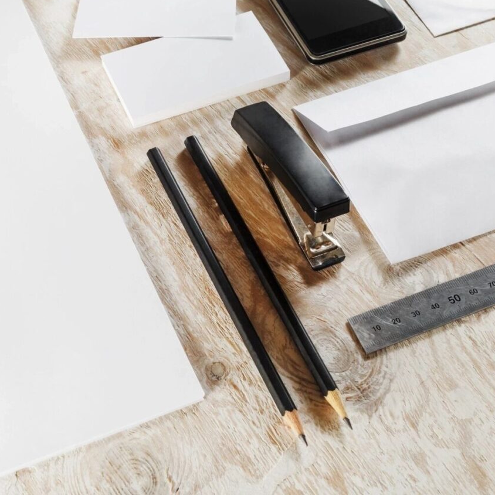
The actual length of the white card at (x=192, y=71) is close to 9cm.
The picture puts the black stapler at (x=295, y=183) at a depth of 47cm.
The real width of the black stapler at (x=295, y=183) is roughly 3cm.
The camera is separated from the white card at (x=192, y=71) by 55cm.
